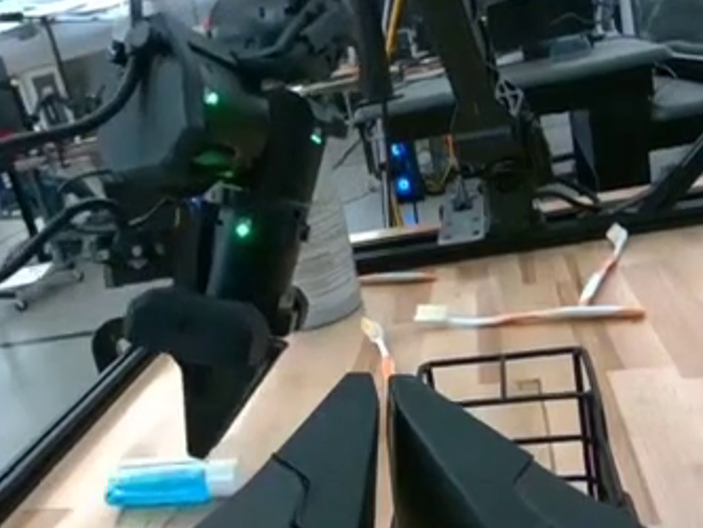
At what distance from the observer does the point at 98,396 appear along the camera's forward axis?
0.554 m

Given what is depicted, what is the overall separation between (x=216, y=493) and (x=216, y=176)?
0.667 ft

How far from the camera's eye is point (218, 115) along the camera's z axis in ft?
1.030

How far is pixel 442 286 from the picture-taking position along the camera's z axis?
0.656 metres

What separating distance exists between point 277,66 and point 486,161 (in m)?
0.384

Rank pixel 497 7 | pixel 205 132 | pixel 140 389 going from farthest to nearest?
pixel 497 7 → pixel 140 389 → pixel 205 132

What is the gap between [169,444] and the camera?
1.598 ft

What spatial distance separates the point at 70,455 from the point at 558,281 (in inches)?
16.84

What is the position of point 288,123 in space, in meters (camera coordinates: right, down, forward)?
(-0.033, -0.071, 0.346)

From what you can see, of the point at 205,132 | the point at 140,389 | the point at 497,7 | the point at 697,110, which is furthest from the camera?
the point at 497,7

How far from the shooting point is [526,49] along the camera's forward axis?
1.313 meters

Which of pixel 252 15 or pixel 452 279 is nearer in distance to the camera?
pixel 252 15

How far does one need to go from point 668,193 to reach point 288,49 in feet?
1.587

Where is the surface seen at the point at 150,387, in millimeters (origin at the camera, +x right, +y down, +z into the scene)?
(-172, 106, 574)

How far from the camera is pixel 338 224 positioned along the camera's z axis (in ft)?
2.086

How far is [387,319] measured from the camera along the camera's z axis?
24.17 inches

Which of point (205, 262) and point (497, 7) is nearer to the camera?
point (205, 262)

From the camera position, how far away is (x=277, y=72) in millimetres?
344

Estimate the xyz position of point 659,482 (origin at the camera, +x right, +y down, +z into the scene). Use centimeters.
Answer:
(15.7, 11.2, 35.4)

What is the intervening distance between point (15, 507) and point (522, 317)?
39.5 cm

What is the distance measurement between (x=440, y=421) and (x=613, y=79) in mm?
961

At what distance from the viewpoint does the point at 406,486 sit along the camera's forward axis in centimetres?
9.0

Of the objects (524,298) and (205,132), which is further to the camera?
(524,298)
